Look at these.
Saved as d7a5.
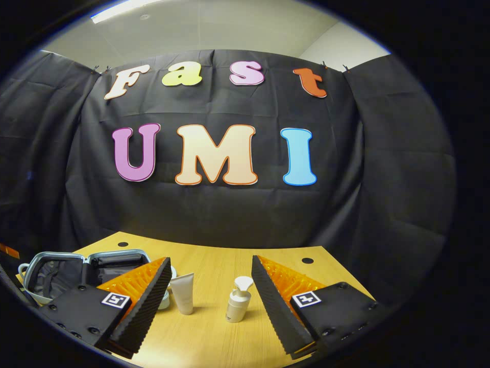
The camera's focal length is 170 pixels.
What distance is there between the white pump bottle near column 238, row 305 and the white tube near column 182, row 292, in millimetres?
124 mm
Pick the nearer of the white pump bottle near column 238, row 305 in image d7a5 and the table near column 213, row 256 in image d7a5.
the white pump bottle
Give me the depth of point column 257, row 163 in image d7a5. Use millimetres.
726 mm
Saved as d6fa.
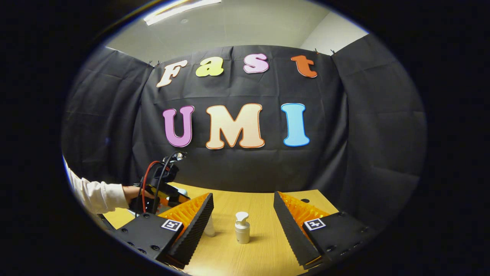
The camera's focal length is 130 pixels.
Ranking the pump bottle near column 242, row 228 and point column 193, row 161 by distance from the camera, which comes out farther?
point column 193, row 161
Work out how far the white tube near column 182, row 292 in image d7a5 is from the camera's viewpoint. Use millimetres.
255 mm
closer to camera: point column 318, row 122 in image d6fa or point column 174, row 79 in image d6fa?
point column 318, row 122 in image d6fa
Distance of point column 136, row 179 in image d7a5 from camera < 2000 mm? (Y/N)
Y
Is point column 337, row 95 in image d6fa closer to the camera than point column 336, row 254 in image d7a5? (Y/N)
Y
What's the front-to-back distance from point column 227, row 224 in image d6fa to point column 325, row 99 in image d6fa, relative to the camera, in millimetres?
252 mm
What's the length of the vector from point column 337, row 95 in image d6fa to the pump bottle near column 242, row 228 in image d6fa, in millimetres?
1060 mm
